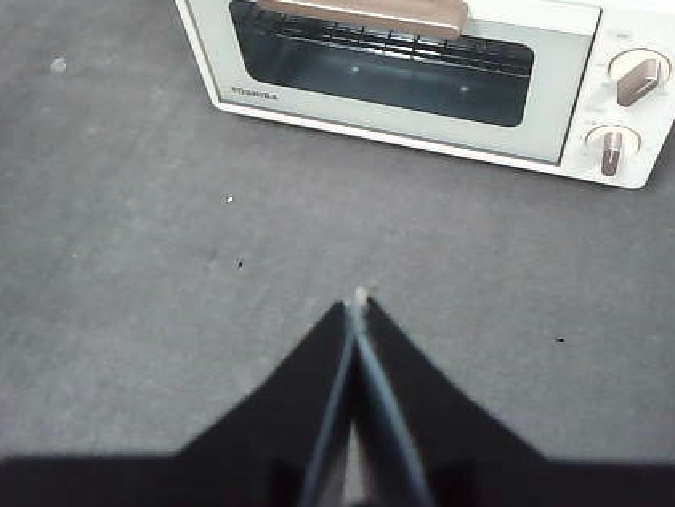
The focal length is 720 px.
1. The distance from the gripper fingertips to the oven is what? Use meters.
0.352 m
